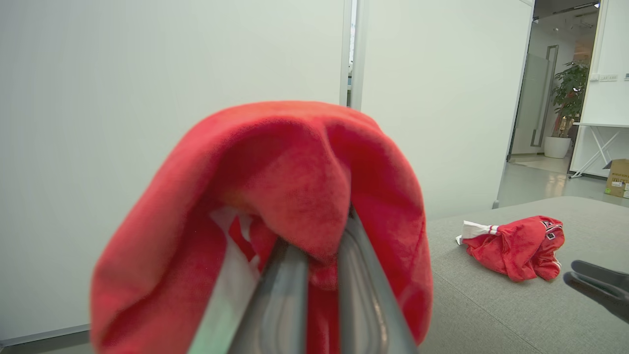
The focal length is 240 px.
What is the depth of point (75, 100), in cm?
54.2
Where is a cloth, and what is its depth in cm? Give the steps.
Location: (514, 247)
Edges: (509, 223), (512, 279)
Apparent span = √((512 − 509)² + (279 − 223)²) = 56 px
Actual span ≈ 11.2 cm
Distance from the camera = focal length × actual span / apparent span = 240 × 11.2 / 56 = 48.0 cm
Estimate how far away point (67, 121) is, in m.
0.55
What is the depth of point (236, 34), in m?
0.64
